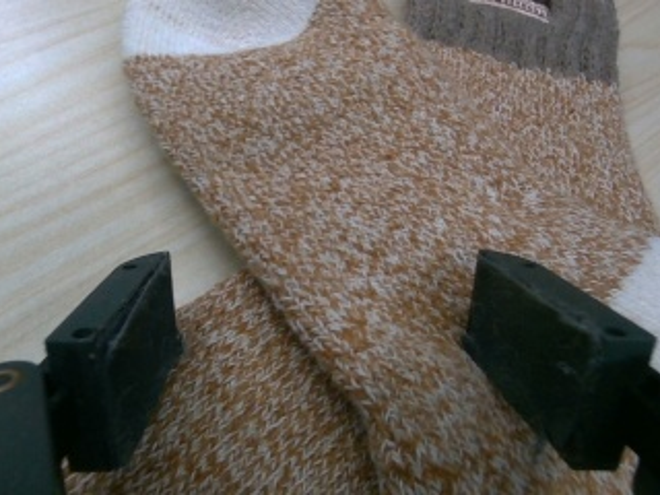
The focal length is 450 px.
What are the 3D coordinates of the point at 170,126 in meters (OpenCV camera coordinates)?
(-0.041, -0.031, 0.112)

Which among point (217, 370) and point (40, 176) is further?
point (40, 176)

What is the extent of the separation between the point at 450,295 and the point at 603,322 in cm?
3.4

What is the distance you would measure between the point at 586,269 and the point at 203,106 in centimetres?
10.6

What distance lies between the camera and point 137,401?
71mm

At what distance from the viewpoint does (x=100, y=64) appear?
0.15 meters

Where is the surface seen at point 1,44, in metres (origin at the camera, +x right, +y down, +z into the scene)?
(-0.113, -0.070, 0.143)

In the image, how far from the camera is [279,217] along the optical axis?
0.341 ft

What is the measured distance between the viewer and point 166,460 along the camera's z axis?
0.266 ft

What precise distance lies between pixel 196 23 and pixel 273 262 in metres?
0.11

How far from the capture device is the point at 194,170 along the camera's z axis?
107mm

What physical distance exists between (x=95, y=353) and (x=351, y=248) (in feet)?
0.19

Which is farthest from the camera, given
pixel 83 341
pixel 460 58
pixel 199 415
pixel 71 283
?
pixel 460 58

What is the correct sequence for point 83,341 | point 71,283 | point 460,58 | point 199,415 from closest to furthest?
1. point 83,341
2. point 199,415
3. point 71,283
4. point 460,58

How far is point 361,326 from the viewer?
9.3cm

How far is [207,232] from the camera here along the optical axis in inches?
4.34

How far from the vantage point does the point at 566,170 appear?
5.78 inches

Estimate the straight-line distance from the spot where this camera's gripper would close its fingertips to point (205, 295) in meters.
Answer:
0.03

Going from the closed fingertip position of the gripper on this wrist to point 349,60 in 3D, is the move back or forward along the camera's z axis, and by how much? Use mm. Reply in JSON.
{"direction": "forward", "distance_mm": 31}

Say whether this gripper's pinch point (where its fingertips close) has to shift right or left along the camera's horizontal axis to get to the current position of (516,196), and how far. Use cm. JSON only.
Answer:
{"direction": "right", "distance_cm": 5.2}

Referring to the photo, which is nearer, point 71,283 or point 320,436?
point 320,436

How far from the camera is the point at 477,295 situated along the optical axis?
0.314ft

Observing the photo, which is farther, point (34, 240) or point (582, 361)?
point (34, 240)

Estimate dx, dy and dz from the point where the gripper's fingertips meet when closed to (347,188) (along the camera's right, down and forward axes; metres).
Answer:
(0.006, -0.023, 0.001)

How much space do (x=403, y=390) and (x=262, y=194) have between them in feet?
0.18

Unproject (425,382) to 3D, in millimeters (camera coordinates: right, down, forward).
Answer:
(18, 26, 89)

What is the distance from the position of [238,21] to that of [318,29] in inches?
1.17
